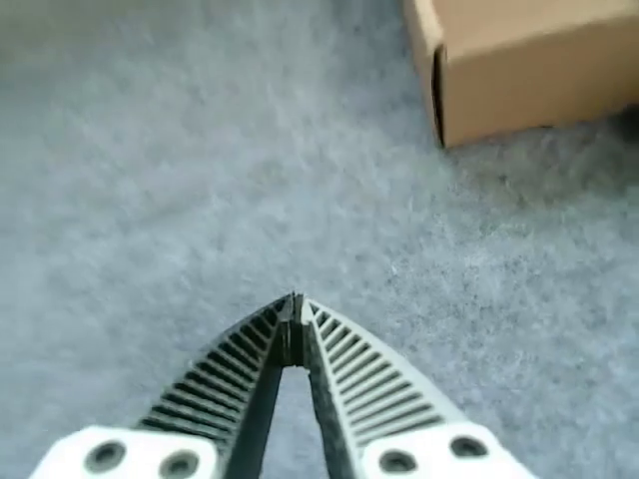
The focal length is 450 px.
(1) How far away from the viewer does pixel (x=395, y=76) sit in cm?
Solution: 23.6
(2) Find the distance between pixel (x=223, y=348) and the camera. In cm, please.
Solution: 10.5
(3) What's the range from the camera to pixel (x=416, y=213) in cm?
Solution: 20.7
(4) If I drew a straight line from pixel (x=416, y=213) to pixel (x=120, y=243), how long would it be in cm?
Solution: 16.2
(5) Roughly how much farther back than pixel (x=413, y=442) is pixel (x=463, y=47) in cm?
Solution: 8.3
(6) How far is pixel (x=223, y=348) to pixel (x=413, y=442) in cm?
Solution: 4.9
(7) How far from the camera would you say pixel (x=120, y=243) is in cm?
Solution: 25.1
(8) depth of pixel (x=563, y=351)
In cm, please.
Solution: 17.2
